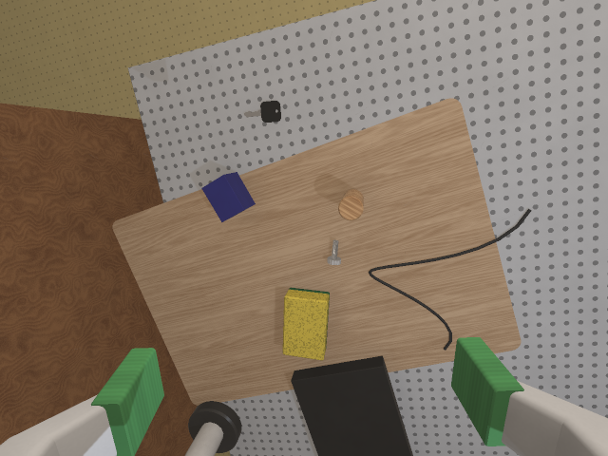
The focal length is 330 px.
Which one is more in the foreground, the bolt at [334, 256] or point [286, 395]?
Options: the bolt at [334, 256] | point [286, 395]
the bolt at [334, 256]
Where along the depth axis is the key at [267, 111], counting from the camera?
Options: 0.950 metres | 0.433 metres
0.433 metres
What is the Euclidean distance between the block at [228, 196] and the key at [267, 111]?
Options: 0.024 metres | 0.041 metres | 0.121 metres | 0.071 metres
0.121 metres
Does the camera see the cylinder at [351, 205] from a shorter distance than the sponge at [305, 323]?
Options: No | Yes
Yes
what depth is the block at [228, 196] at
Options: 1.230 metres | 0.723 metres | 0.425 metres | 2.094 metres
0.425 metres
what depth is the box at [351, 408] at
Options: 0.102 metres | 0.489 metres | 0.172 metres | 0.290 metres
0.489 metres
